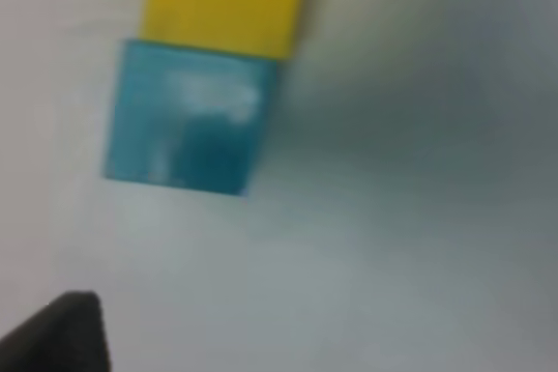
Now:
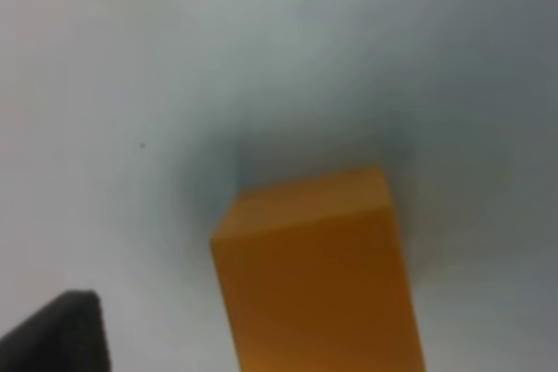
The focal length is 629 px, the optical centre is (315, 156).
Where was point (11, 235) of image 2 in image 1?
out of view
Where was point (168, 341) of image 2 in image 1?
out of view
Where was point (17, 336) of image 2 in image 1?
on the gripper
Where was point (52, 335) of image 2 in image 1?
on the gripper
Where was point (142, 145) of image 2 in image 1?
out of view
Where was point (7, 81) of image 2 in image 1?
out of view
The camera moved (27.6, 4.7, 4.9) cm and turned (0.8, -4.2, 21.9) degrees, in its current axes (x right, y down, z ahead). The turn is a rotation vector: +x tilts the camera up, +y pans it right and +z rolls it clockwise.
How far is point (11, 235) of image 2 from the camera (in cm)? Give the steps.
Same point in image 1: out of view, so can't triangulate
Estimated depth ≈ 16.5 cm
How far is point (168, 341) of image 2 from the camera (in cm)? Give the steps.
Same point in image 1: out of view, so can't triangulate
Estimated depth ≈ 16.9 cm
